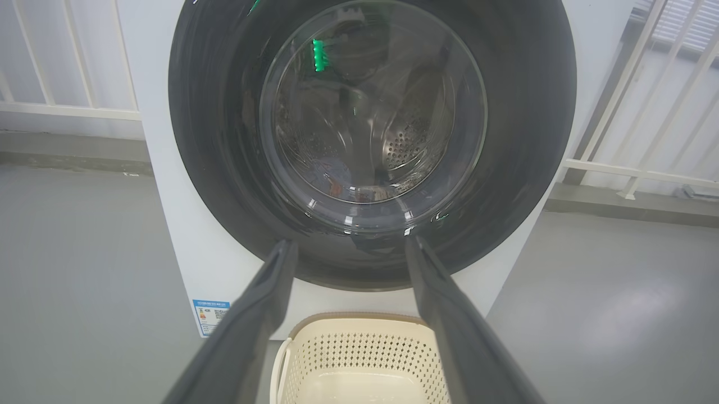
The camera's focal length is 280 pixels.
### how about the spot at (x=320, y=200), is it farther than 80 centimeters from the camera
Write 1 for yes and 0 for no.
0

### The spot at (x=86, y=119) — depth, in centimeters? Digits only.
111.8

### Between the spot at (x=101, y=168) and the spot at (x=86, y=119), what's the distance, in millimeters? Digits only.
248

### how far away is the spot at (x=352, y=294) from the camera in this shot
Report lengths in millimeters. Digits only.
518

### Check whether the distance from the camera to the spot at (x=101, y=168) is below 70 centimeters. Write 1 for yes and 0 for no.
0

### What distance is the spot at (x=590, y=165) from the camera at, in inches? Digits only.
59.0

